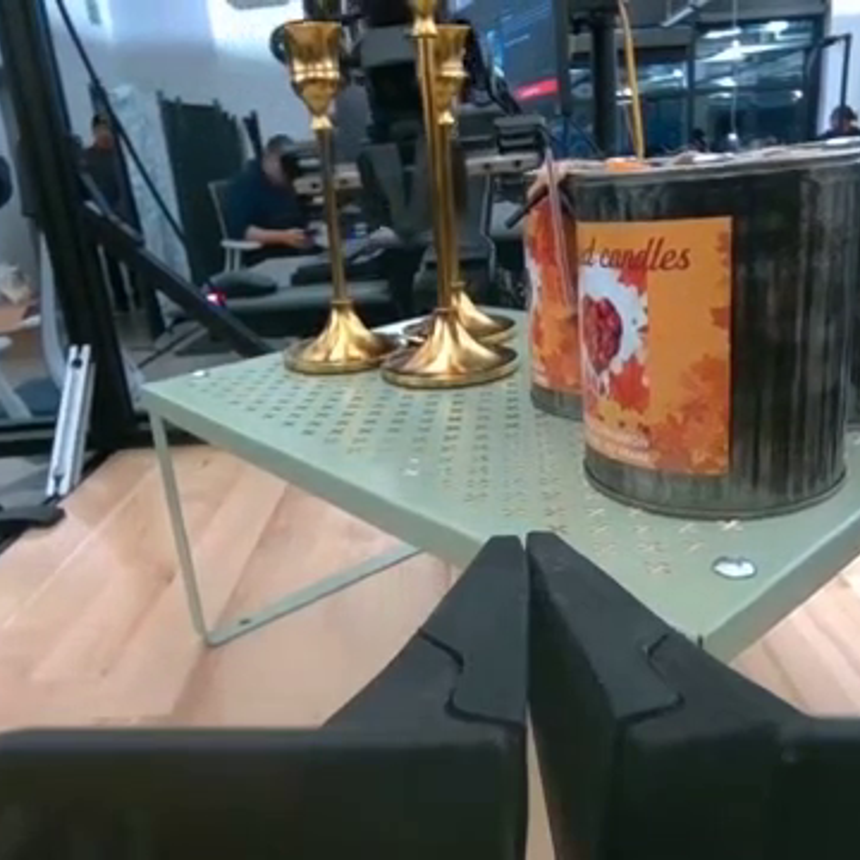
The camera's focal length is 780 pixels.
Q1. Give me a length estimate for the orange label located at column 655, row 263.
A1. Roughly 5.8 centimetres.

Q2. Say the depth of the orange label located at column 655, row 263.
A2. Roughly 17.1 centimetres.

Q3. i need the depth for the gold candle stick holder located at column 347, row 349
A3. Roughly 39.1 centimetres.

Q4. How far is it from the gold candle stick holder located at column 347, row 349 over to the orange label located at column 655, row 263?
A4. Roughly 24.2 centimetres.

